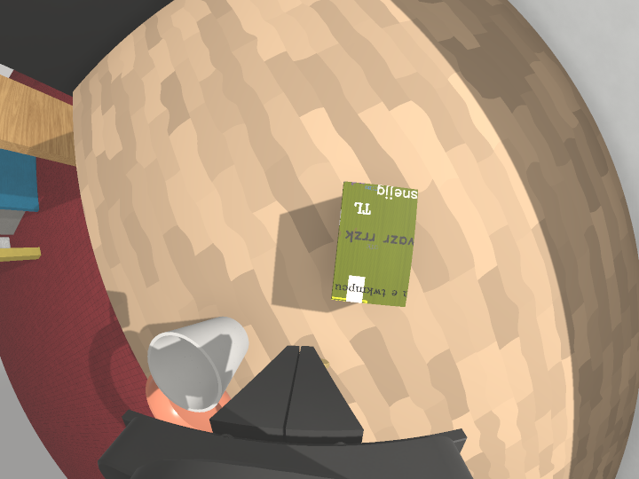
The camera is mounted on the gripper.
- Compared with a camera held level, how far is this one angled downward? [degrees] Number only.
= 83
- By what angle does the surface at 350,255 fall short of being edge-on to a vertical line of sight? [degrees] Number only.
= 90
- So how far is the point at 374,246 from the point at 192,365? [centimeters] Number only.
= 22
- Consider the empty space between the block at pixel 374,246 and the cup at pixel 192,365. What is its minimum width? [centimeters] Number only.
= 11
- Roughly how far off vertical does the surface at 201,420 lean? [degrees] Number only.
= 90
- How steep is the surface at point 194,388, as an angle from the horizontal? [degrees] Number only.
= 83
